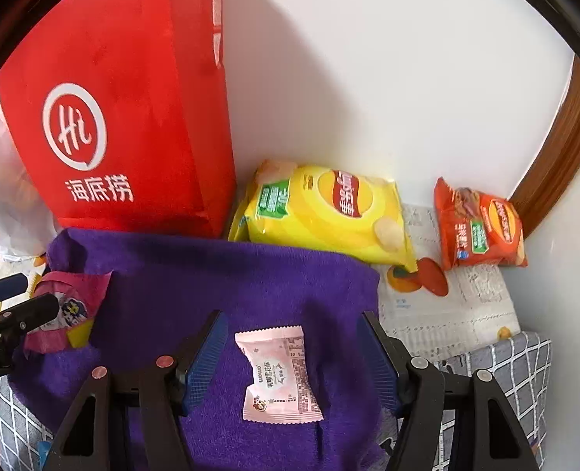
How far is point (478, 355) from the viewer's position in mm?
160

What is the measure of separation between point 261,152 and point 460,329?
0.965 ft

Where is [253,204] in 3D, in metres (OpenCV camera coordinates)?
(-0.033, -0.029, 0.216)

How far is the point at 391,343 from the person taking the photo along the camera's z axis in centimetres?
8.7

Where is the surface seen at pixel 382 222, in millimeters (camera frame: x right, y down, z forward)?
(93, -14, 229)

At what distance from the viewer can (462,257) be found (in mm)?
233

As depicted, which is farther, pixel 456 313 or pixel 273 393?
pixel 456 313

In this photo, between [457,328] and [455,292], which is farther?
[455,292]

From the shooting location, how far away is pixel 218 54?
155mm

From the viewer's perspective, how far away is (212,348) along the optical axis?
0.277 ft

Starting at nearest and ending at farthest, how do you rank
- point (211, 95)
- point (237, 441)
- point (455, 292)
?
point (237, 441) < point (211, 95) < point (455, 292)

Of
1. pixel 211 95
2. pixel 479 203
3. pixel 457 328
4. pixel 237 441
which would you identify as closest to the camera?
pixel 237 441

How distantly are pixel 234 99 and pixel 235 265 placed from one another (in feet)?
0.543

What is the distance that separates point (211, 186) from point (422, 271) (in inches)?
9.25

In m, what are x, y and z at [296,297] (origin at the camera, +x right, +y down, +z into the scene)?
(0.005, 0.050, 0.190)

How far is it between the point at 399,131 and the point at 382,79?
6.6 cm

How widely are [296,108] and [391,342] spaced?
0.740 ft

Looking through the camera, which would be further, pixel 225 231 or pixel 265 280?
pixel 225 231

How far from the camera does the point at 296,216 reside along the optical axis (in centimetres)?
21.5

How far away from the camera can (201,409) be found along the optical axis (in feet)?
0.434

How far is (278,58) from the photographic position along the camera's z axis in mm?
181

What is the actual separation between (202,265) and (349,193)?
158 millimetres

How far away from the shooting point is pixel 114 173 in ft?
0.495
